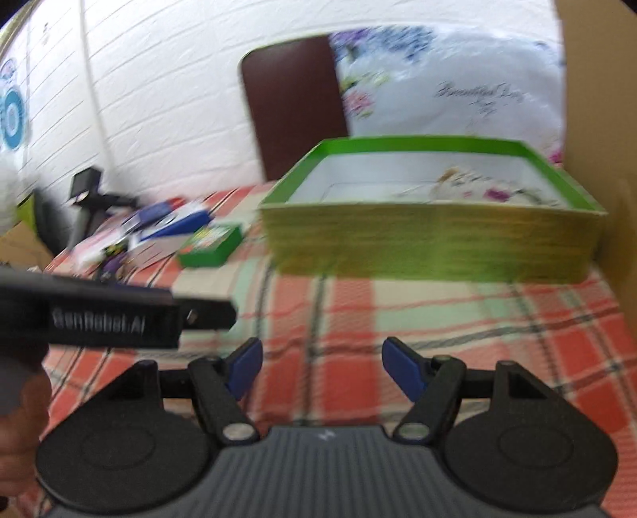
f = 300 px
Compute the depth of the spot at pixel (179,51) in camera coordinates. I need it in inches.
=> approximately 14.9 in
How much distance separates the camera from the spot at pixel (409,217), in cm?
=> approximately 18.9 cm
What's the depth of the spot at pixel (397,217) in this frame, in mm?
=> approximately 192 mm
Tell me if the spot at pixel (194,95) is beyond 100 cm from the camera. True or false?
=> false
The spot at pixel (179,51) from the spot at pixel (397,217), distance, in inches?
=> approximately 20.6 in
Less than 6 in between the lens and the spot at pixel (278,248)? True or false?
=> false
